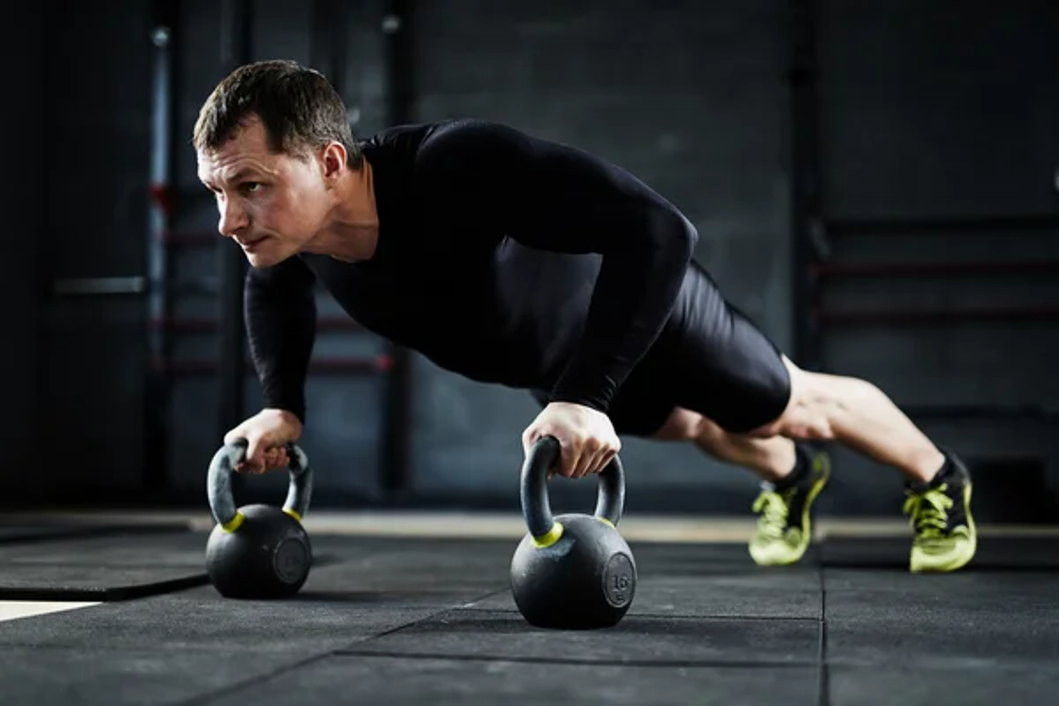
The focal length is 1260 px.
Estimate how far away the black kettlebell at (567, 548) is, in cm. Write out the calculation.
Opposite edges: (552, 437), (551, 628)
Real size ≈ 25.9 cm
Apparent size = √((552 − 551)² + (628 − 437)²) = 191 px
Distance from the camera = focal length × real size ÷ apparent size = 1260 × 25.9 ÷ 191 = 170.9 cm
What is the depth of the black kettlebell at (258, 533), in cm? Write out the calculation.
Opposite edges: (242, 439), (242, 599)
Real size ≈ 26.4 cm
Apparent size = 599 − 439 = 160 px
Distance from the camera = focal length × real size ÷ apparent size = 1260 × 26.4 ÷ 160 = 207.9 cm
